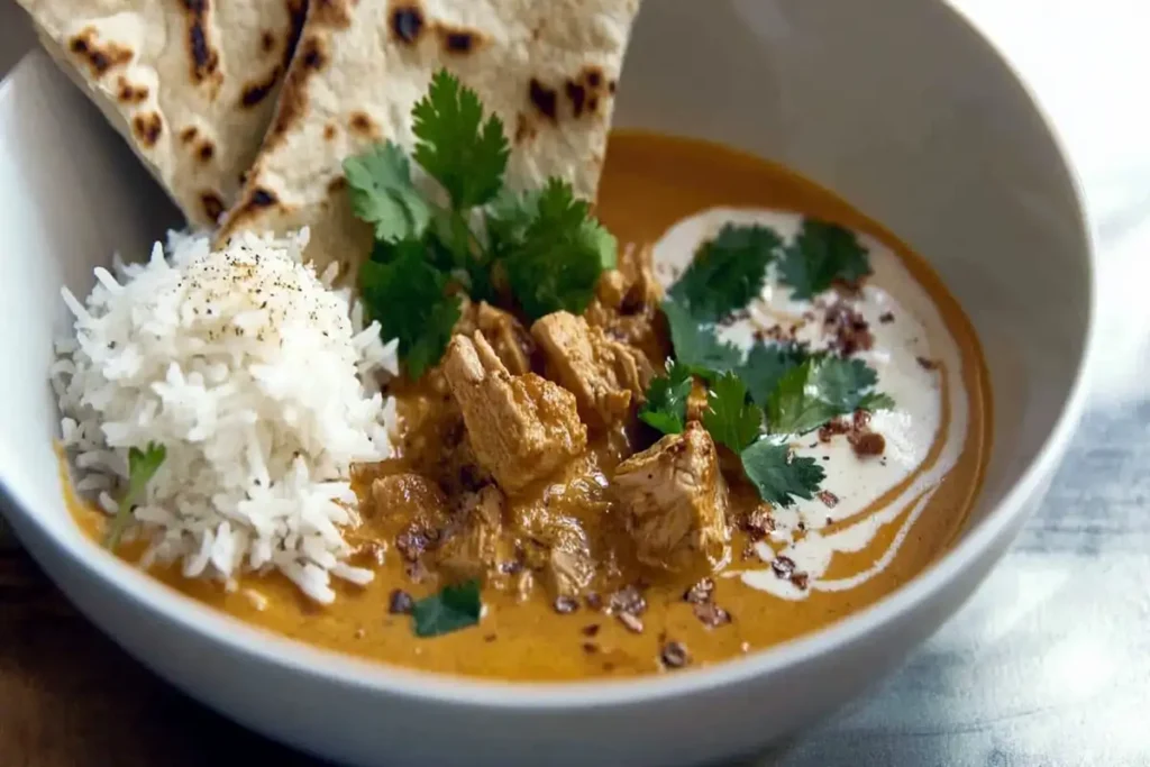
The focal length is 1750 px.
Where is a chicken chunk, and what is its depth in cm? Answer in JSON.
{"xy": [512, 416], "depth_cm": 27.3}
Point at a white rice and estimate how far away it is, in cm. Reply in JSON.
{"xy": [228, 405], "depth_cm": 27.2}
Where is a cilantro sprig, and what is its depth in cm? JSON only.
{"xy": [466, 229], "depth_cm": 31.4}
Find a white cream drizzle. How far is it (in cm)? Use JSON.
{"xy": [893, 426], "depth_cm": 30.3}
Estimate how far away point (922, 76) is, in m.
0.338
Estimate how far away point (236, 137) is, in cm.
30.7
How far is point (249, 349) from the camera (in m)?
0.277
